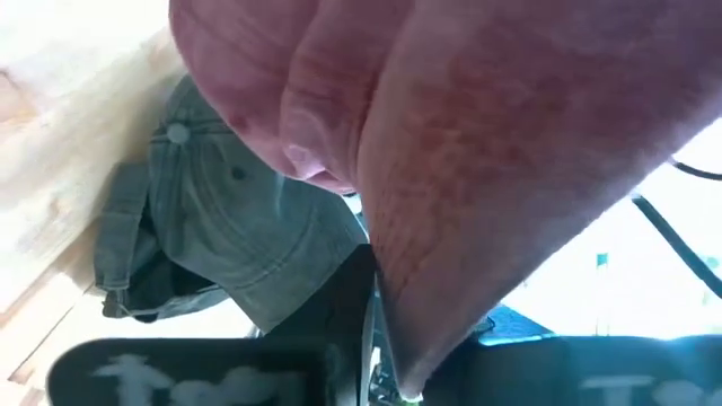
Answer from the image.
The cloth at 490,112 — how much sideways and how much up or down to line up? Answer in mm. 19 right / 45 up
